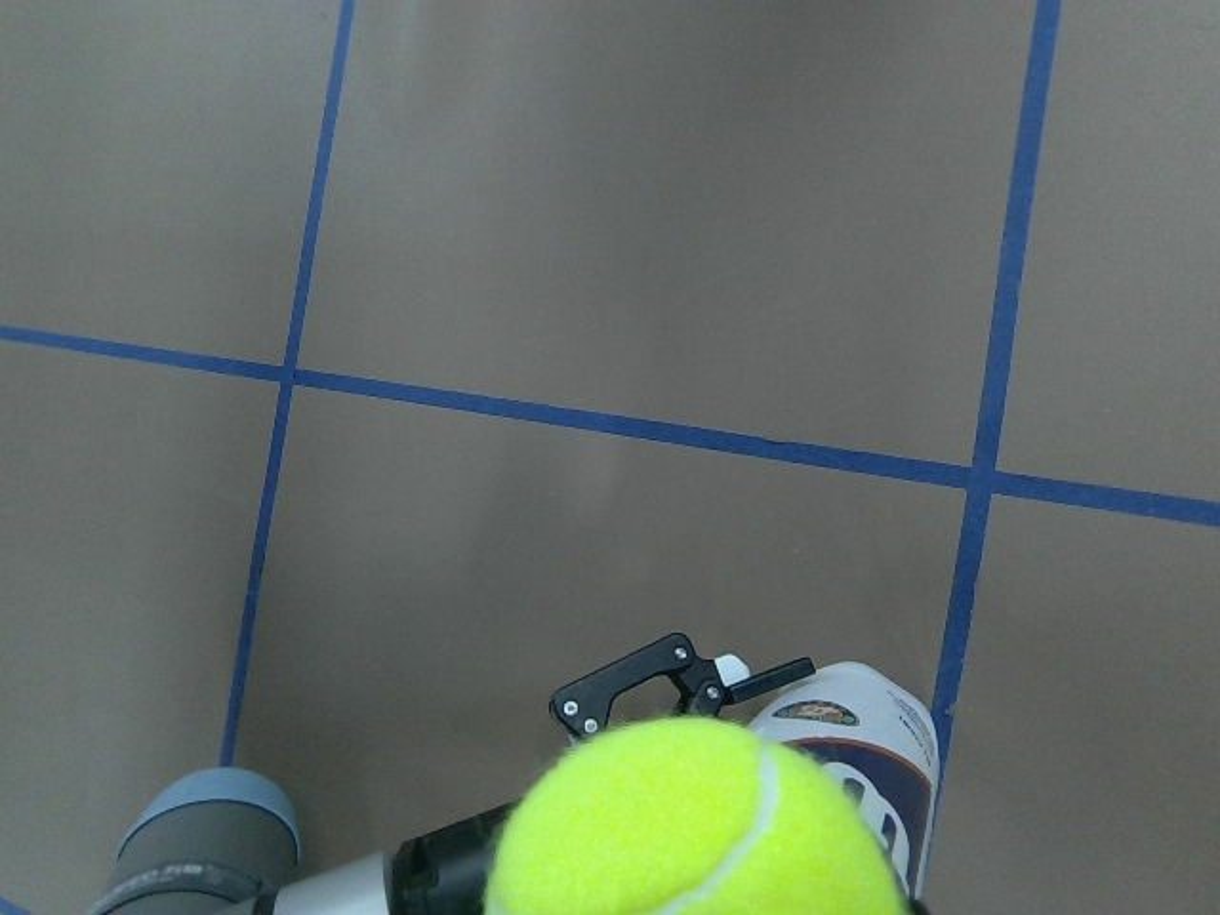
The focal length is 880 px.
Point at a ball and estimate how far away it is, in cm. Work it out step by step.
Location: (668, 814)
Edges: (511, 815), (858, 815)
Size in pixels = 858 - 511 = 347 px
Actual size ≈ 5.8 cm
Depth = focal length · actual size / size in pixels = 880 · 5.8 / 347 = 14.7 cm
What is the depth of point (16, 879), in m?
0.61
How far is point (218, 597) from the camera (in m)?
0.56
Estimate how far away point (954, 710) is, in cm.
39.2
